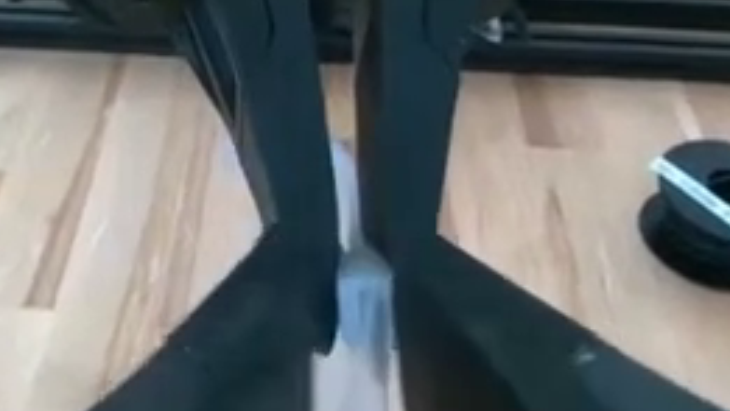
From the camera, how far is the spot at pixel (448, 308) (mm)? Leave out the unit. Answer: 89
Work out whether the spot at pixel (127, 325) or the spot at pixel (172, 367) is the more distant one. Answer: spot at pixel (127, 325)
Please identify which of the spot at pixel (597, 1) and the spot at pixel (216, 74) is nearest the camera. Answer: spot at pixel (216, 74)
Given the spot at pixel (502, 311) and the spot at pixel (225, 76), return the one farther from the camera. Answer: spot at pixel (225, 76)
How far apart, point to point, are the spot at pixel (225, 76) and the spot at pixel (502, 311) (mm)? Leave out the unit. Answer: 72
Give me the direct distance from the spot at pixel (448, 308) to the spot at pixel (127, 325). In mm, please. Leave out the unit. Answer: 318
